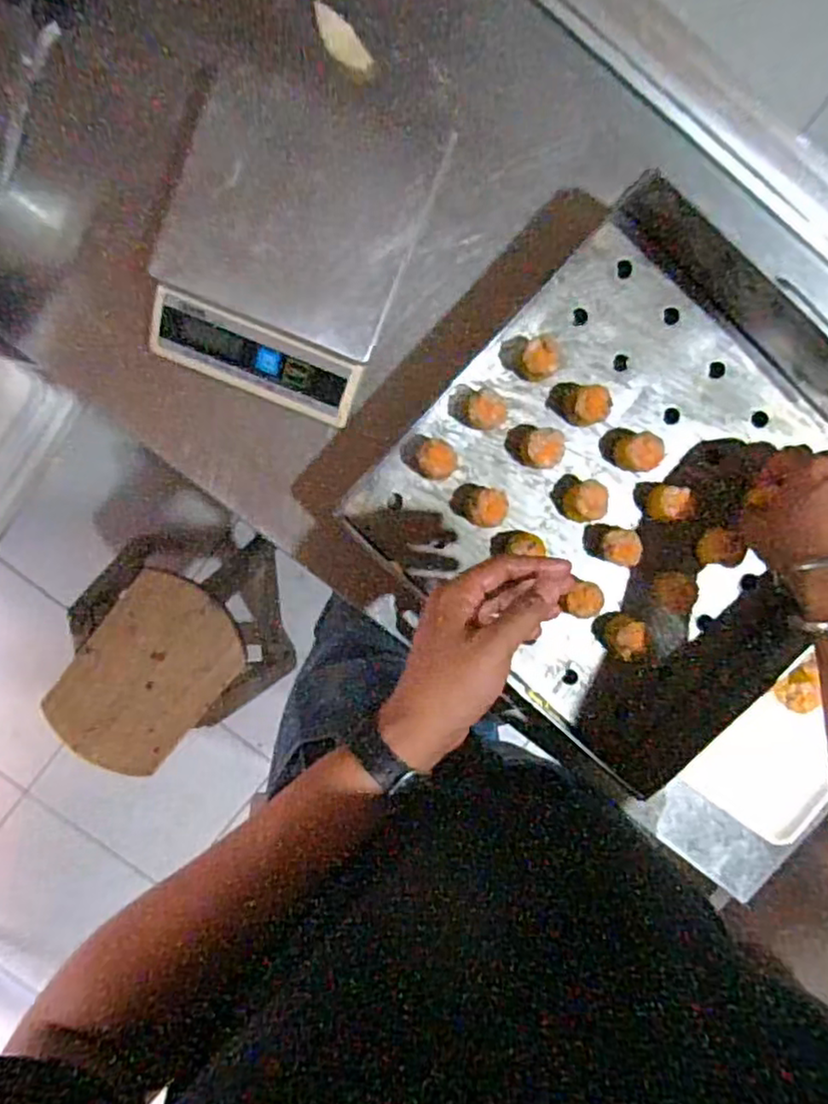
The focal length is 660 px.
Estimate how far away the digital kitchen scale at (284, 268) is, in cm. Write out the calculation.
Endpoints: (347, 75), (225, 383)
Real size ≈ 26.4 cm
Size in the image = √((347 - 225)² + (383 - 75)²) = 331 px
Distance from the camera = focal length × real size / size in the image = 660 × 26.4 / 331 = 52.6 cm
